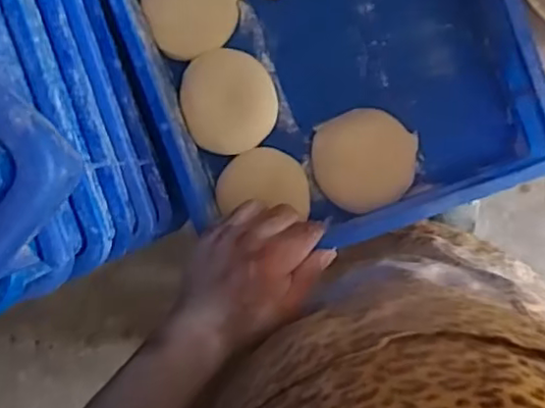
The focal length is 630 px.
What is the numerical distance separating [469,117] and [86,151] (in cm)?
33.4

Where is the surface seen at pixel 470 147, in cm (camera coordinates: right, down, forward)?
(17.6, -5.0, 56.4)

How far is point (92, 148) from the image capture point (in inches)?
16.83

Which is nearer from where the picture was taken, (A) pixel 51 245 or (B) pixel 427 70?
(A) pixel 51 245

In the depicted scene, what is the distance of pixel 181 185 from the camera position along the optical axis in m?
0.529

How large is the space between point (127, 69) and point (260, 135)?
134mm

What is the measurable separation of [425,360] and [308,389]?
0.068m

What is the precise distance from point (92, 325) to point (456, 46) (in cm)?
111.5

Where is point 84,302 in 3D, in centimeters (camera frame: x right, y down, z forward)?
(-42.7, 22.5, 140.7)

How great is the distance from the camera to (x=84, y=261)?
1.238 feet

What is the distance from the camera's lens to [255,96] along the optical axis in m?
0.574

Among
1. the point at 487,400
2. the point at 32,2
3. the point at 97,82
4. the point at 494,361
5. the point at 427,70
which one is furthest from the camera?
the point at 427,70

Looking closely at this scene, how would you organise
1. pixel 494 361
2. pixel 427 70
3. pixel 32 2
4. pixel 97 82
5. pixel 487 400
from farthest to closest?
pixel 427 70 > pixel 97 82 > pixel 32 2 > pixel 494 361 > pixel 487 400

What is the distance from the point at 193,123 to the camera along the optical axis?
0.582m

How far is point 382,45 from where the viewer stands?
569 mm

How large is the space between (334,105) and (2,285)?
1.227ft

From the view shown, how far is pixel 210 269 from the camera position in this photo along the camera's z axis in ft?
1.624

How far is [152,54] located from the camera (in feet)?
1.814

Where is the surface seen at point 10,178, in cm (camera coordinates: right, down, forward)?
(-8.5, -0.8, 19.9)

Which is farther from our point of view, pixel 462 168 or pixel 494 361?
pixel 462 168

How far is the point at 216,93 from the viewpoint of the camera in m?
0.571

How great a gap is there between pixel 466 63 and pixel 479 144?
0.239 ft

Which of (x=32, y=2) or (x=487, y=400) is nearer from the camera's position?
(x=487, y=400)
